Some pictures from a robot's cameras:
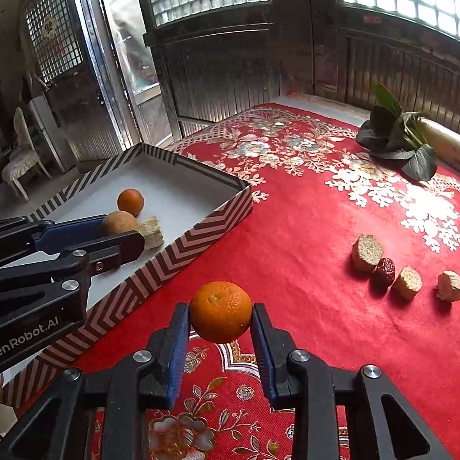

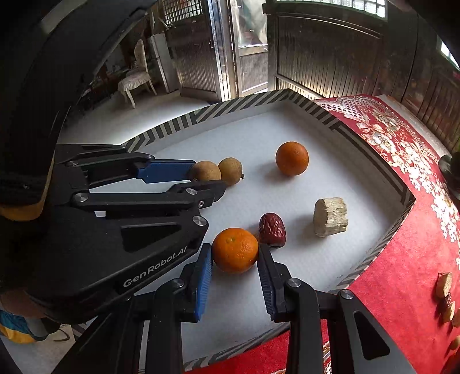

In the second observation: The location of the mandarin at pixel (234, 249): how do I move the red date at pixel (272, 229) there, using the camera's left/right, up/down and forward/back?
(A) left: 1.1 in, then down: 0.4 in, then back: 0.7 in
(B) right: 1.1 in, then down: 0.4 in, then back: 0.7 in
(A)
